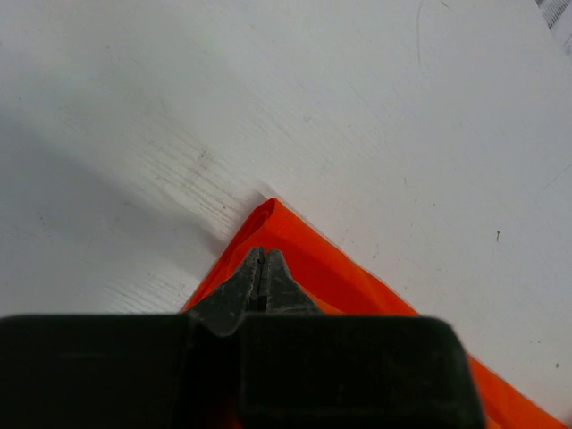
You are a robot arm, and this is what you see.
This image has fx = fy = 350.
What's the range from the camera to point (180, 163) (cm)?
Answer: 19.0 cm
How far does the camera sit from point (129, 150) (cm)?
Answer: 17.9 cm
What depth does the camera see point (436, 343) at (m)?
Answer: 0.033 m
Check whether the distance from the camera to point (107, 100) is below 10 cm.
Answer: no
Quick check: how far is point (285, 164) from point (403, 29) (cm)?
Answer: 13.0 cm
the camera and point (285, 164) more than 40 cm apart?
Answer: no
